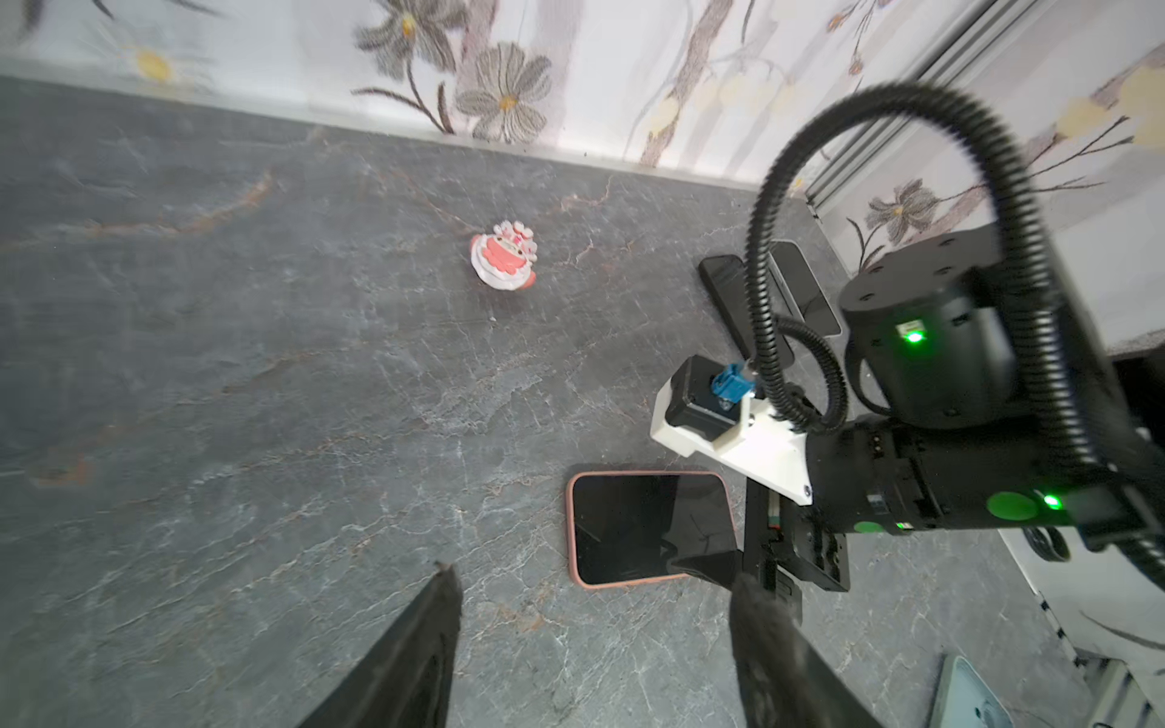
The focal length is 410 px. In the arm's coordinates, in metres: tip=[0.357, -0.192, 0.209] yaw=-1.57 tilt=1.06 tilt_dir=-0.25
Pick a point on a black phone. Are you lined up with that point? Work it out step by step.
Black phone: pixel (649, 522)
Going straight down, the gripper lands at: (460, 613)
Gap right in the image ≈ 0.136 m
Gap up in the image ≈ 0.059 m
Image right, in the arm's axes = (cos(yaw), sin(yaw)) = (cos(-1.57), sin(-1.57)) = (0.001, -1.000)
Image up, in the arm's axes = (-sin(yaw), cos(yaw)) = (1.000, 0.001)
Move = gap right × image right + gap up × image up = 0.136 × (0.001, -1.000) + 0.059 × (1.000, 0.001) = (0.059, -0.136) m
Target = tip + move = (0.357, -0.192) + (0.059, -0.136) = (0.416, -0.328) m
Length of the move = √(0.059² + (-0.136)²) = 0.148 m
Lined up (within 0.02 m)? 0.148 ≥ 0.02, so no
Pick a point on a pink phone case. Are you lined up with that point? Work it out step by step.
Pink phone case: pixel (572, 554)
Going straight down, the gripper lands at: (460, 613)
Gap right in the image ≈ 0.072 m
Gap up in the image ≈ 0.034 m
Image right, in the arm's axes = (cos(yaw), sin(yaw)) = (cos(-1.57), sin(-1.57)) = (0.001, -1.000)
Image up, in the arm's axes = (-sin(yaw), cos(yaw)) = (1.000, 0.001)
Move = gap right × image right + gap up × image up = 0.072 × (0.001, -1.000) + 0.034 × (1.000, 0.001) = (0.034, -0.072) m
Target = tip + move = (0.357, -0.192) + (0.034, -0.072) = (0.391, -0.264) m
Length of the move = √(0.034² + (-0.072)²) = 0.080 m
Lined up (within 0.02 m)? 0.080 ≥ 0.02, so no
